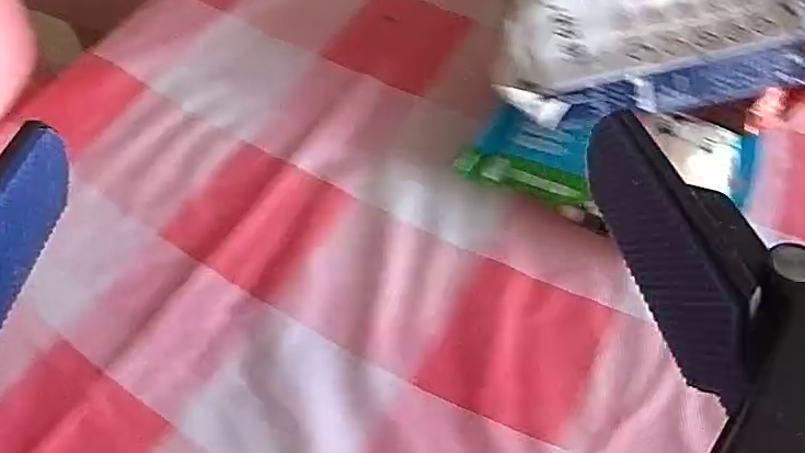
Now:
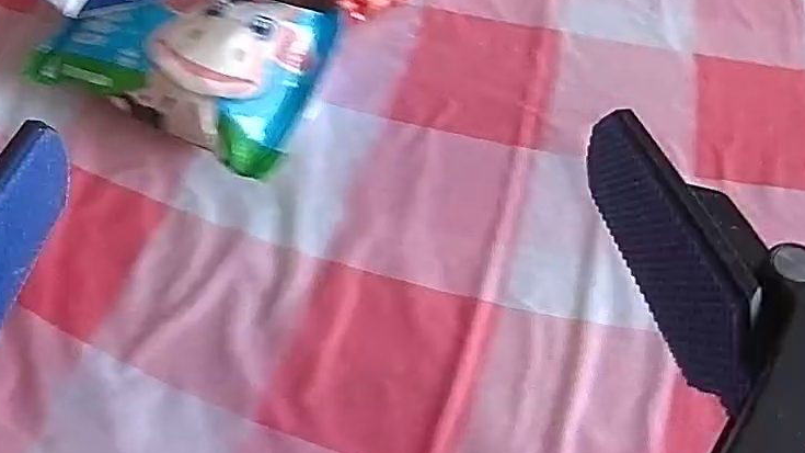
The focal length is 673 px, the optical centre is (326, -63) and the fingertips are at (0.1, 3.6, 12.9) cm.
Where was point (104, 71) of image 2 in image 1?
[565, 182]
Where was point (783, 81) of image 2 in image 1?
out of view
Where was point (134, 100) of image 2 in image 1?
[588, 210]
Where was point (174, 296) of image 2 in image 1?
[632, 394]
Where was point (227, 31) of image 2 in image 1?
[686, 152]
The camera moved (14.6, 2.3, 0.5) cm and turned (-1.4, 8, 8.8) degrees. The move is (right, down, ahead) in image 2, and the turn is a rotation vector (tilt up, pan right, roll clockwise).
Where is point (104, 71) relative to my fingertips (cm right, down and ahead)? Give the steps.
Match in image 1: (565, 182)
Lens distortion: too large to triangulate
Depth by eye ≈ 22.6 cm
Right of the camera ≈ -7.9 cm
Down from the camera ≈ 4.8 cm
Offset = (right, down, depth) - fingertips = (-7.9, 4.8, 22.6) - (0.1, 3.6, 12.9) = (-8.0, 1.2, 9.7) cm
Would the fingertips close on that exact spot? no
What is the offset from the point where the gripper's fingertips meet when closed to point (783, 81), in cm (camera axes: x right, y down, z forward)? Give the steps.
Match in image 1: out of view, so can't triangulate
Depth by eye ≈ 21.2 cm
Right of the camera ≈ 17.7 cm
Down from the camera ≈ 5.6 cm
Offset = (right, down, depth) - fingertips = (17.7, 5.6, 21.2) - (0.1, 3.6, 12.9) = (17.6, 2.0, 8.3) cm
Would the fingertips close on that exact spot? no
